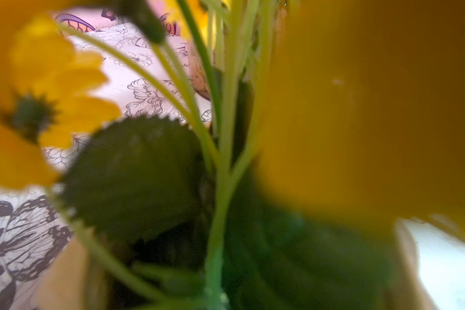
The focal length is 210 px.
### The sunflower pot @ (76, 283): nearer than 8.9 cm to the end effector's fingertips? Answer yes or no.
Yes.

